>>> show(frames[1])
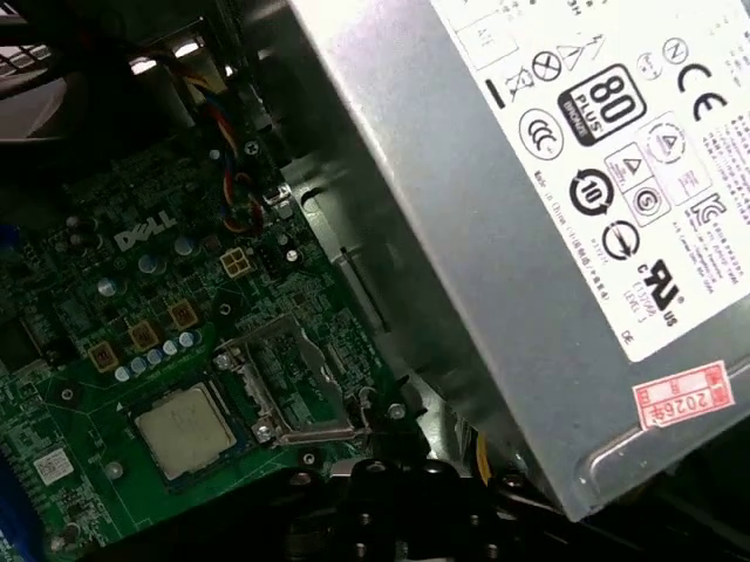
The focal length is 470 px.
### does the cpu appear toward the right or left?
Left

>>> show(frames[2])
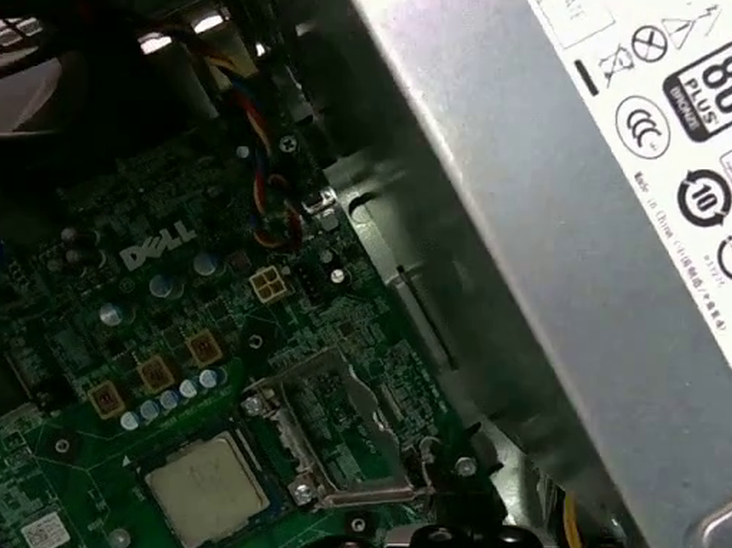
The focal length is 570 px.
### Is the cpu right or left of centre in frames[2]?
Left

